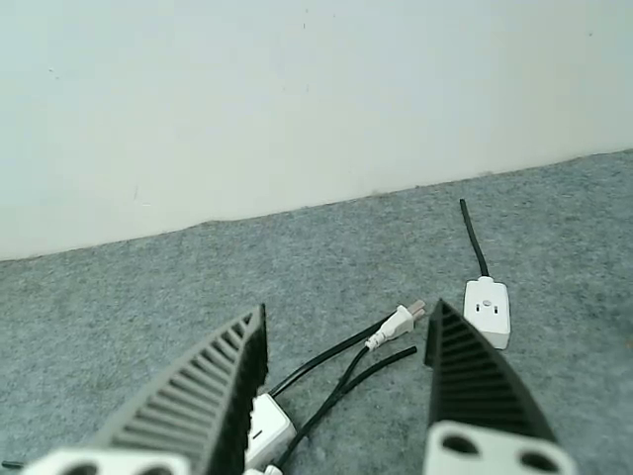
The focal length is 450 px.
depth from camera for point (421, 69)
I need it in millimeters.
417 millimeters

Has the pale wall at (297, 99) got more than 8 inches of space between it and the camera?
Yes

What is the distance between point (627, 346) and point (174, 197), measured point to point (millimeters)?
411 millimeters

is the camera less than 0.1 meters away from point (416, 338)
No

